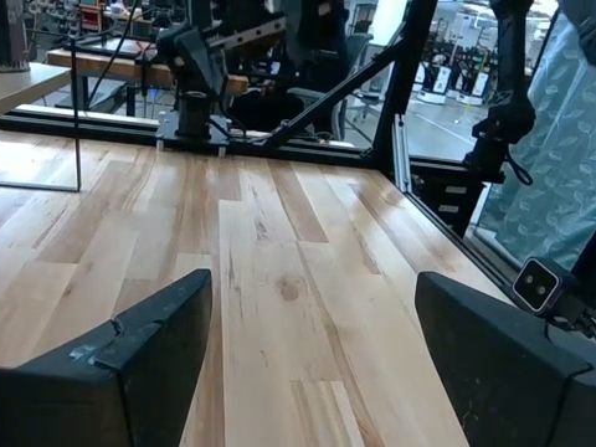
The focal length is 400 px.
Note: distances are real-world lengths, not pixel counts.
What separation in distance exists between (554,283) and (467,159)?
54.7 centimetres

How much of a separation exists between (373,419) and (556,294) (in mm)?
242

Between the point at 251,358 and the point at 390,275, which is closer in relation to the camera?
the point at 251,358

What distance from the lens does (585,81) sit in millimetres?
2173

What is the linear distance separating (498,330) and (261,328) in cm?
28.2

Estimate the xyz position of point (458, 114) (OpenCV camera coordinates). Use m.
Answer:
(1.487, -1.007, 3.783)

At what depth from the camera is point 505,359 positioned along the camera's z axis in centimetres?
7.2

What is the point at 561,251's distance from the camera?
2.26 metres

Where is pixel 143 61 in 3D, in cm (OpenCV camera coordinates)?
(-63.7, -66.7, 162.7)

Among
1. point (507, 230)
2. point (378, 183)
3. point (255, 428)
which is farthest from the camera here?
point (507, 230)

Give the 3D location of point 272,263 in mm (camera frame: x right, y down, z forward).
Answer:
(-28, 44, 434)

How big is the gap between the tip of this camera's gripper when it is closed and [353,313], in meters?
0.28

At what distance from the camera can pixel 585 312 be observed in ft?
1.26

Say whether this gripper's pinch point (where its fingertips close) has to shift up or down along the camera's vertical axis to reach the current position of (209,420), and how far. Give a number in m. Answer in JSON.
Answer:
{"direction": "down", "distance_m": 0.107}

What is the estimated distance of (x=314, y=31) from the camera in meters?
0.41

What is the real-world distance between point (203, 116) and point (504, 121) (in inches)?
23.42

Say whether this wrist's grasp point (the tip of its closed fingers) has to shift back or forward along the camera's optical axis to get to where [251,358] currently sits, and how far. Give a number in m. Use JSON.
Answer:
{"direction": "forward", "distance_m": 0.197}

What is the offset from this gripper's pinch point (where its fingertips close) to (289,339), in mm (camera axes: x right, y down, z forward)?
(-13, 77, 224)

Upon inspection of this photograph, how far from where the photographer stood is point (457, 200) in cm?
87.0

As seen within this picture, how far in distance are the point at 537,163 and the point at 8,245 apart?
2.69 meters

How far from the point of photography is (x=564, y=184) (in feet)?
7.45

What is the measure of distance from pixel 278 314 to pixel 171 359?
290 mm

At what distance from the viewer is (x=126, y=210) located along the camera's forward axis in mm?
481

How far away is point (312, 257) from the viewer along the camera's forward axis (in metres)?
0.46

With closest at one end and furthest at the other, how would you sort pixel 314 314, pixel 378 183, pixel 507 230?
1. pixel 314 314
2. pixel 378 183
3. pixel 507 230

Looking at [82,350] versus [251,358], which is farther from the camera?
[251,358]
